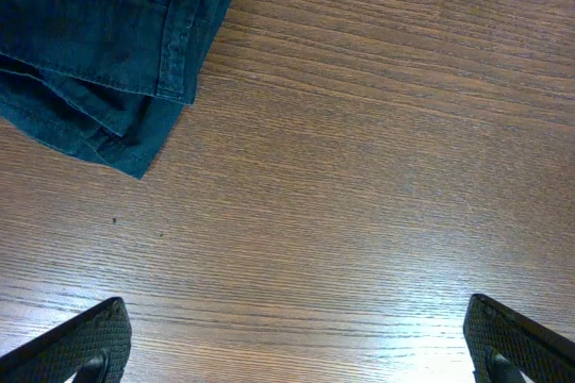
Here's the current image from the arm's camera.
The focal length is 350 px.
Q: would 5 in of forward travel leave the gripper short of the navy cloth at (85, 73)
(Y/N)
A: N
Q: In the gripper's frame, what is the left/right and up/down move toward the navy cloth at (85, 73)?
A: 10.0 cm left, 5.1 cm up
